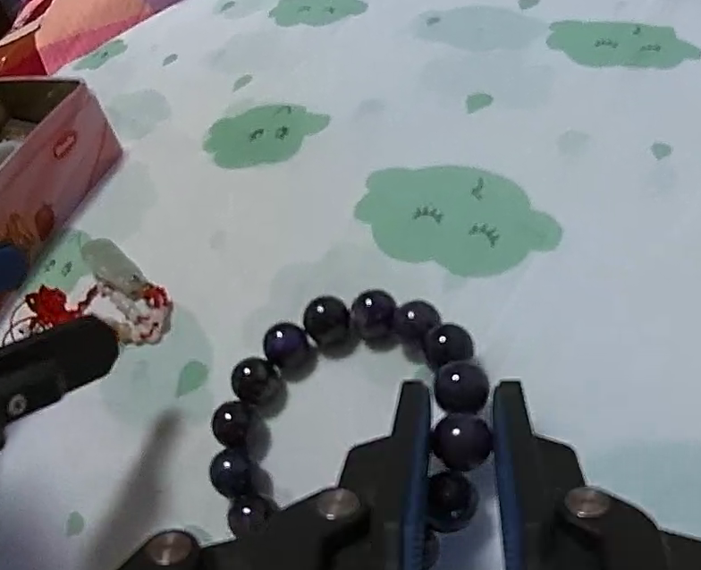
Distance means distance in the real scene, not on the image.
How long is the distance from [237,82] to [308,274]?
152mm

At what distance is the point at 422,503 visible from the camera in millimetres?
90

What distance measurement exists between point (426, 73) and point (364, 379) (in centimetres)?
14.7

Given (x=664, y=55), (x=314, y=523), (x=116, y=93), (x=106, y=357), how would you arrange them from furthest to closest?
1. (x=116, y=93)
2. (x=664, y=55)
3. (x=106, y=357)
4. (x=314, y=523)

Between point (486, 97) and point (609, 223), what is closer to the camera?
point (609, 223)

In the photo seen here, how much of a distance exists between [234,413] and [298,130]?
13.5 centimetres

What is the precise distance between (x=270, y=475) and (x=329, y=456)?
0.058 feet

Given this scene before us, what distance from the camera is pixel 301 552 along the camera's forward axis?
70 millimetres

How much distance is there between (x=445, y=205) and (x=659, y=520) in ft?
0.393

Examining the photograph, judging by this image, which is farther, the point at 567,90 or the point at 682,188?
the point at 567,90

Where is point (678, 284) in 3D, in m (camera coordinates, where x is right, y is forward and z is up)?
(0.091, 0.134, 0.000)

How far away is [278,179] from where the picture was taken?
217mm

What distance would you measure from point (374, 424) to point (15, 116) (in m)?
0.350

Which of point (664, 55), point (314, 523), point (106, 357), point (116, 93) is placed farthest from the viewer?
point (116, 93)

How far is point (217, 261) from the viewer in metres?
0.200

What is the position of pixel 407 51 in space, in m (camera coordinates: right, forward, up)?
(0.025, 0.248, 0.113)

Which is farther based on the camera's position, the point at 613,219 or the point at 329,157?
the point at 329,157

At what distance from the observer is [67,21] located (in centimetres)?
73.3

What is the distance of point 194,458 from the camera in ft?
0.501

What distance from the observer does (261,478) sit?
143 mm

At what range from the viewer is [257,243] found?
199mm

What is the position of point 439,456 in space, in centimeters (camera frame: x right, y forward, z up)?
(1.9, 11.6, -3.8)

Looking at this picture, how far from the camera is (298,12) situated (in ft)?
1.019
